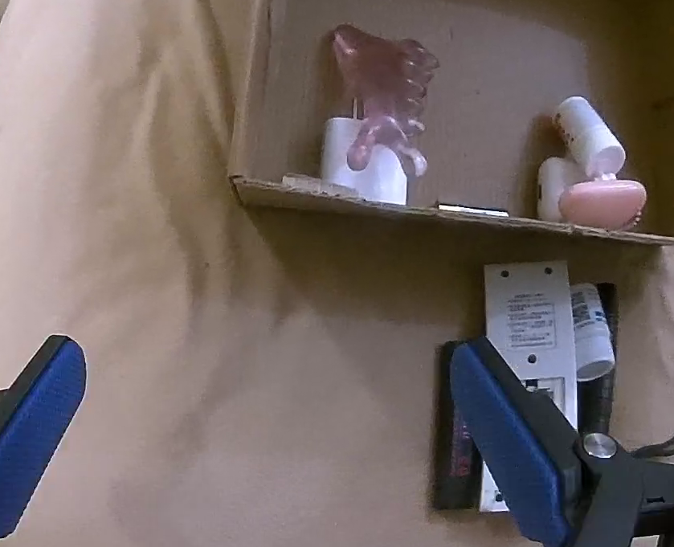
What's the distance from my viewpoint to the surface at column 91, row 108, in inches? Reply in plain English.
The surface at column 91, row 108 sits 9.1 inches from the camera.
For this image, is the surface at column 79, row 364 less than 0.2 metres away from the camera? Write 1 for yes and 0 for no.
1
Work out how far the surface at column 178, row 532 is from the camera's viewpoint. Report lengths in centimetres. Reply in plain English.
In camera coordinates, the surface at column 178, row 532 has a depth of 18.9 centimetres.
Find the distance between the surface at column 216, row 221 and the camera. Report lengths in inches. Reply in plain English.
The surface at column 216, row 221 has a depth from the camera of 9.0 inches.
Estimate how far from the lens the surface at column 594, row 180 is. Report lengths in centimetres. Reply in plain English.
Relative to the camera, the surface at column 594, row 180 sits at a depth of 24.0 centimetres.
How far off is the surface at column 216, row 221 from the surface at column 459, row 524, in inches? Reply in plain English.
Straight-line distance, the surface at column 459, row 524 to the surface at column 216, row 221: 7.5 inches.
